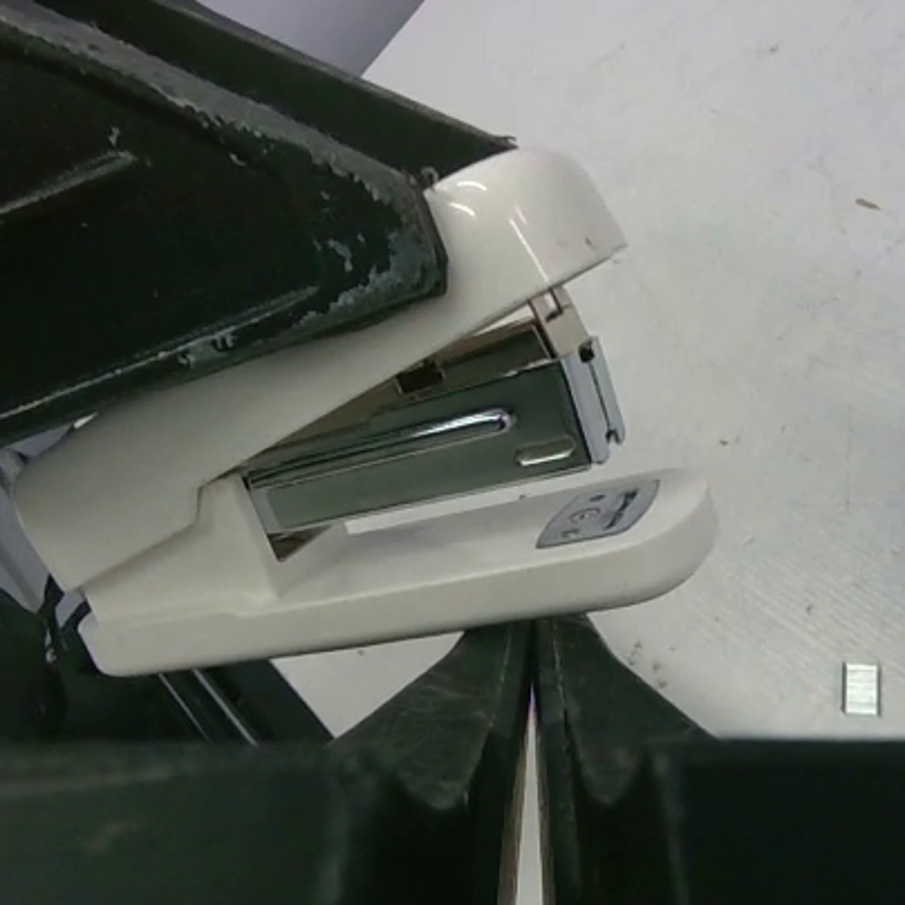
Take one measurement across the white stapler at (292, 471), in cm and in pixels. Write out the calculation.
True size ≈ 8.7 cm
Edge pixels: (43, 556), (605, 366)
Size in the image = √((605 - 43)² + (556 - 366)²) = 593 px
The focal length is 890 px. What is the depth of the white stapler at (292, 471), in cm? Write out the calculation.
Distance from the camera = focal length × true size / size in the image = 890 × 8.7 / 593 = 13.1 cm
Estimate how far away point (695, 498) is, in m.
0.114
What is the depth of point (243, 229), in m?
0.097
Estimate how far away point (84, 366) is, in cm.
10.8
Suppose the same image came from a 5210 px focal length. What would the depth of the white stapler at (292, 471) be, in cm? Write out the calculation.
Distance from the camera = focal length × true size / size in the image = 5210 × 8.7 / 593 = 76.4 cm
